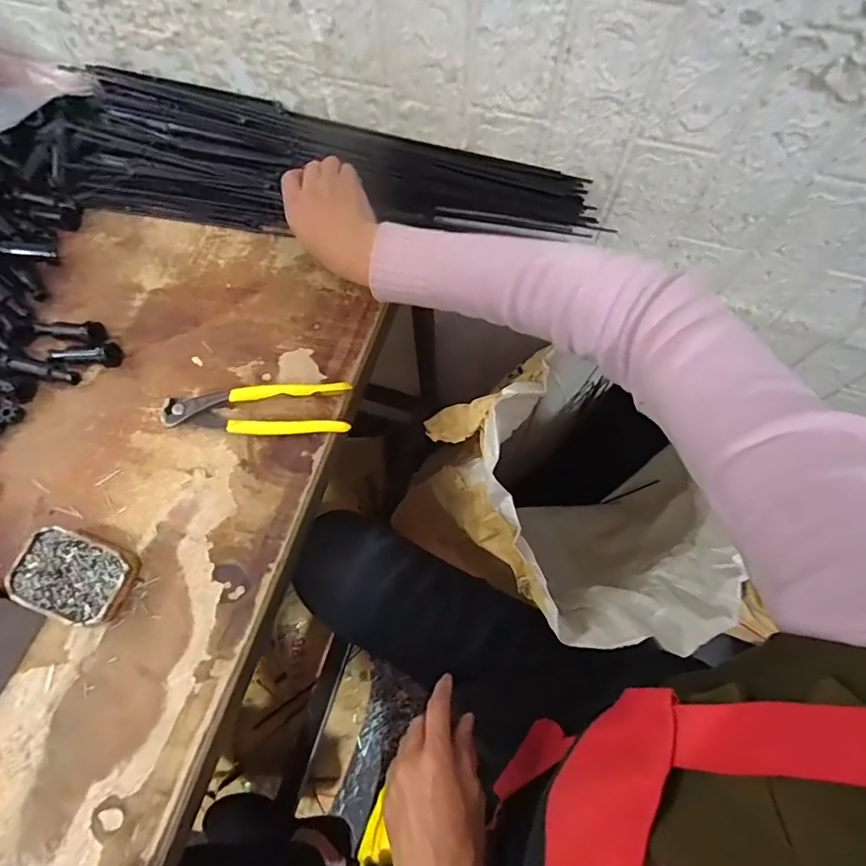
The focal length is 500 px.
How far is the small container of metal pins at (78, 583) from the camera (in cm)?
40.3
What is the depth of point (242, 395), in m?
0.45
